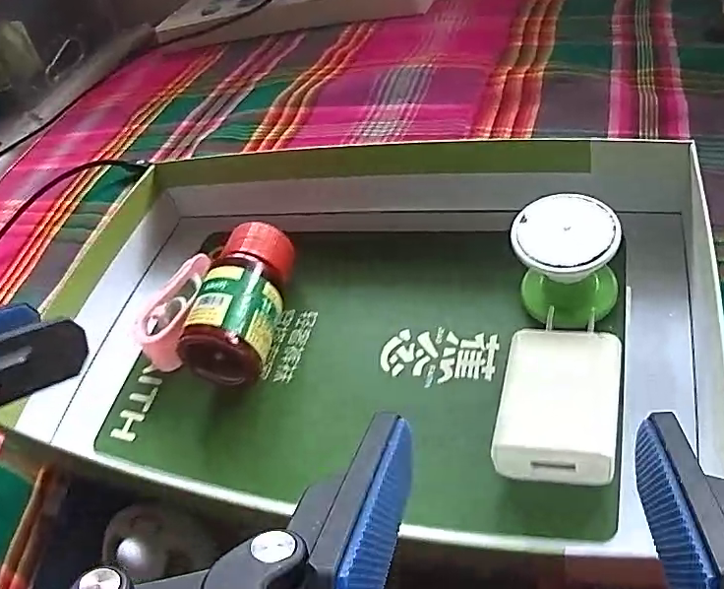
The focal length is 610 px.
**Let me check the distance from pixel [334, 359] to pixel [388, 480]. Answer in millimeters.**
111 millimeters.

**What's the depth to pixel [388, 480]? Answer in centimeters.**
10.3 centimeters.

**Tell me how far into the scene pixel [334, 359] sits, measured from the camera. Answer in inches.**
8.4 inches.

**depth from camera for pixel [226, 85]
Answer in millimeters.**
413 millimeters.

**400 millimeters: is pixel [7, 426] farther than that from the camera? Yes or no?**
No.

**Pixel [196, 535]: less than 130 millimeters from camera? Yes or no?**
No.

